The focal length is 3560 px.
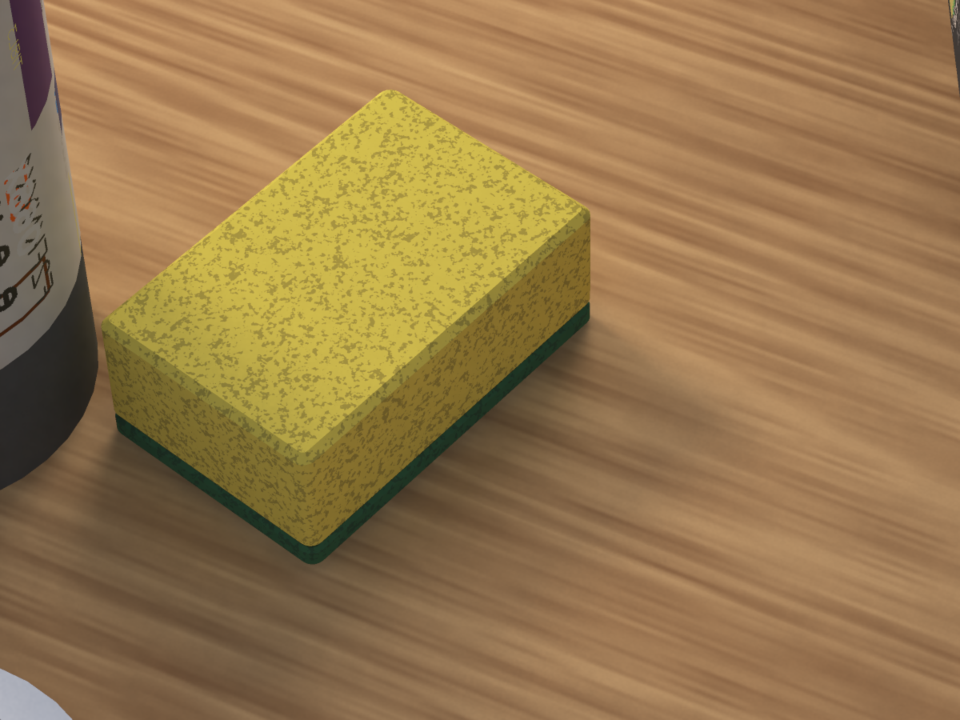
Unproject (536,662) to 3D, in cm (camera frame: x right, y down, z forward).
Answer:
(1.3, 6.8, 80.1)

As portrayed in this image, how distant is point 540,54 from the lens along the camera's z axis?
92.6 centimetres

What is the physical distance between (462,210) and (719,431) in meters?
0.080

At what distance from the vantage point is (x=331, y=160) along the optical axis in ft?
2.785

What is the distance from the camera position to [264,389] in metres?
0.803

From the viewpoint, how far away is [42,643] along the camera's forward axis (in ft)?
2.649

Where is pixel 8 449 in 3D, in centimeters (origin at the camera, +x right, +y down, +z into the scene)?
(-11.0, 2.1, 82.8)

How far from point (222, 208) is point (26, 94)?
133 mm

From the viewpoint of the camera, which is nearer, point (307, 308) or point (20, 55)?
point (20, 55)

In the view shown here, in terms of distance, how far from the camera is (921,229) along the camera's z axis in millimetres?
884

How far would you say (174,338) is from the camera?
81.4cm

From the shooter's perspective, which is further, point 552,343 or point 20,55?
point 552,343

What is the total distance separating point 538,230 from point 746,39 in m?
0.123

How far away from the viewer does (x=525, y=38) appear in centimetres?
93.0

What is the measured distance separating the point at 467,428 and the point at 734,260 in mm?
85

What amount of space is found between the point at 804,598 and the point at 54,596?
0.171m

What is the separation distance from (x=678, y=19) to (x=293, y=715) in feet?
0.781

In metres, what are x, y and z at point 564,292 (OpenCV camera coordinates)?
(0.020, -0.016, 0.847)

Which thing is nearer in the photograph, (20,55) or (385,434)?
(20,55)

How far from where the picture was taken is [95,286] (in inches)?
34.54

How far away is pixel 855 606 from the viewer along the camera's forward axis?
0.809 metres
